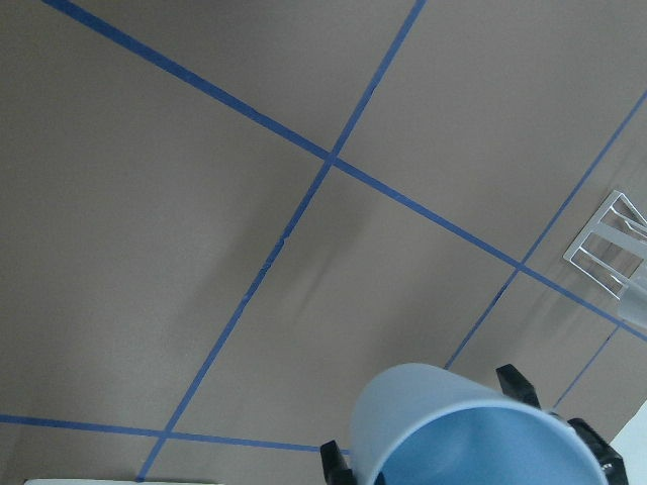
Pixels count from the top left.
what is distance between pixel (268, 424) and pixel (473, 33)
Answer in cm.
Approximately 55.2 cm.

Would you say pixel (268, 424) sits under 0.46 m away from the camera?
No.

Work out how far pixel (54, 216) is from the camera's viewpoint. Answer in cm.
Roughly 41.4 cm from the viewpoint.

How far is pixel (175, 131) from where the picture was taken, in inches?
Depth: 16.7 in.

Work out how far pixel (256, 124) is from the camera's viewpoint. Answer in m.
Close to 0.453 m.

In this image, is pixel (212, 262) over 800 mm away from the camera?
No.

